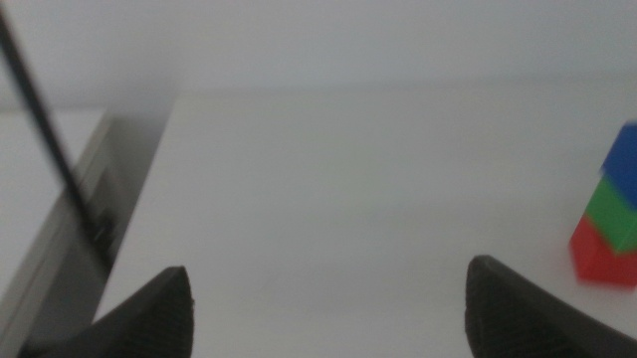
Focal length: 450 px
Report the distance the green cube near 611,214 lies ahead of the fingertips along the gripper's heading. 9.9 inches
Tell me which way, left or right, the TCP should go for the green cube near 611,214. right
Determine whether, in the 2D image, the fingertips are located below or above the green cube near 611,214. below
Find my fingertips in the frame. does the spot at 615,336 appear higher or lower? lower
